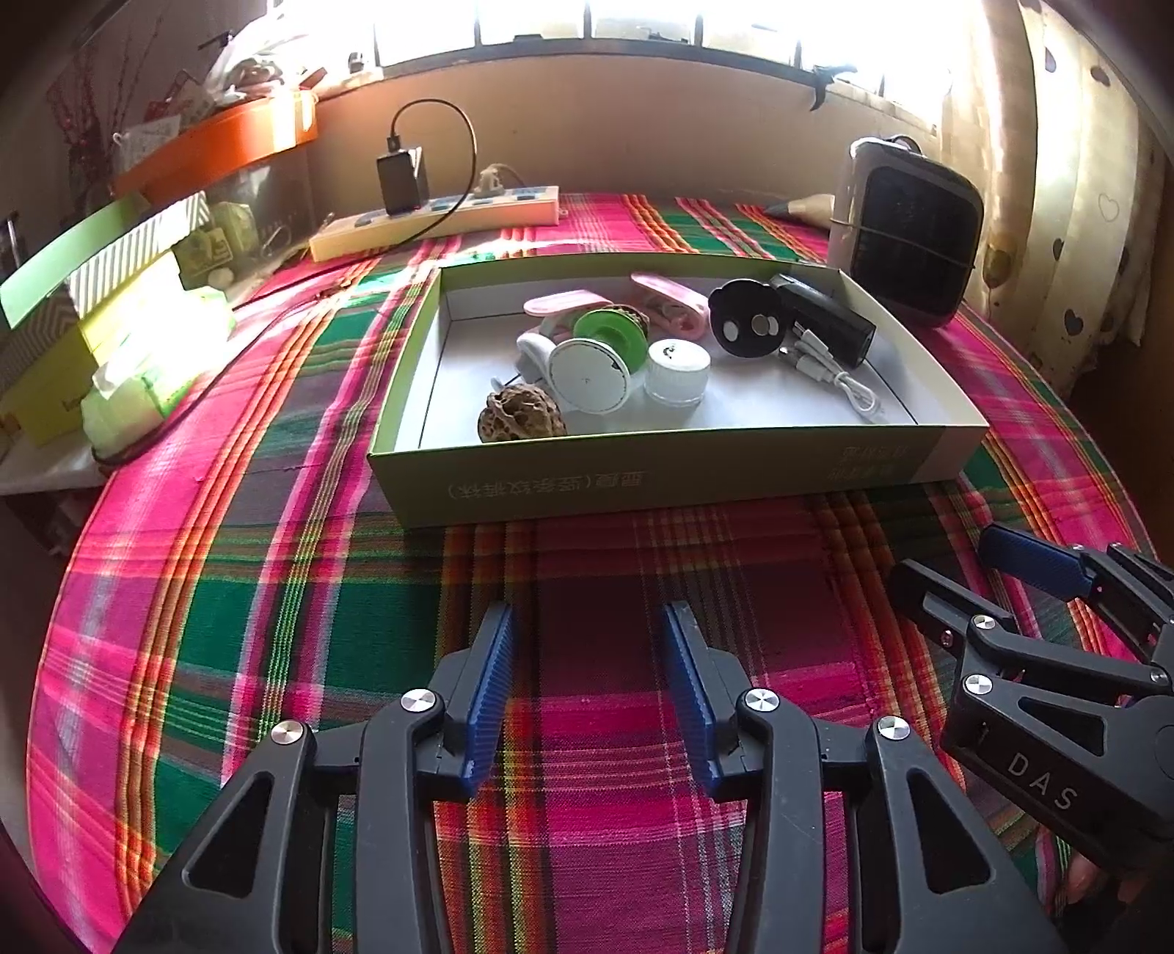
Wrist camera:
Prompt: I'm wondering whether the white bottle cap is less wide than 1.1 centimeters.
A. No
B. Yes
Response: A.

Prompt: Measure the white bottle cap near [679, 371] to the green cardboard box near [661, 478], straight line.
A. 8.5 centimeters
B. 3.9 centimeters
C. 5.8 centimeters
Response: C.

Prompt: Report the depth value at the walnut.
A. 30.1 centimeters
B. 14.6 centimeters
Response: B.

